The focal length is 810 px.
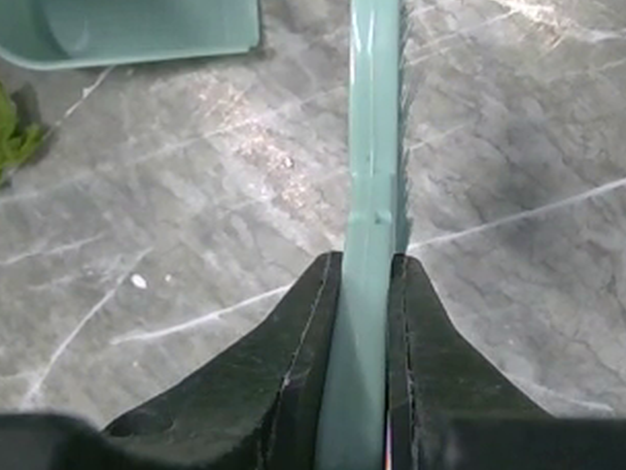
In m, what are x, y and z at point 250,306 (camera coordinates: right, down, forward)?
(-0.027, 0.031, 0.369)

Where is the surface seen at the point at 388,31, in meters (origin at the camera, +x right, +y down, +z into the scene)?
(0.015, -0.040, 0.155)

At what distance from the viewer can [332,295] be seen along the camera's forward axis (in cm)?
12.1

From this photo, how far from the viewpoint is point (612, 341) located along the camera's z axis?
1.035 feet

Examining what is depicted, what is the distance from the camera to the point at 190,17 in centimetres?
36.9

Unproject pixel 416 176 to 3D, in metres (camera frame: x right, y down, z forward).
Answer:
(0.044, -0.025, 0.338)

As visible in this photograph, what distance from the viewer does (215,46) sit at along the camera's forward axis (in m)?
0.366

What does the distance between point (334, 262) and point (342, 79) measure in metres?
0.223

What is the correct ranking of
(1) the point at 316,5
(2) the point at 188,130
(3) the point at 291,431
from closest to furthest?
1. (3) the point at 291,431
2. (1) the point at 316,5
3. (2) the point at 188,130

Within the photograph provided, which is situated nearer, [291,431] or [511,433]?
[511,433]

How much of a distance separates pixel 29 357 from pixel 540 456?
40.9 cm

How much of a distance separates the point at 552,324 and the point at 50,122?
251 millimetres

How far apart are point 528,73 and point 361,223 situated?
199 mm

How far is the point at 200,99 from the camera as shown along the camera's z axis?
0.370m

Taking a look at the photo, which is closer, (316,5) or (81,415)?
(316,5)

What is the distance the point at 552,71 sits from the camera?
0.316 m

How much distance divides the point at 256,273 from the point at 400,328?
26.2 centimetres

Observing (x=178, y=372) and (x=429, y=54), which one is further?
(x=178, y=372)

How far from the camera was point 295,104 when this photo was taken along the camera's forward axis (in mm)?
355

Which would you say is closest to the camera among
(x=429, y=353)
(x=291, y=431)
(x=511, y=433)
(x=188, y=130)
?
(x=511, y=433)

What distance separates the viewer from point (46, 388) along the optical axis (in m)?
0.408

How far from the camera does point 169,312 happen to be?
38.3 cm

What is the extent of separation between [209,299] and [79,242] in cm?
7.2
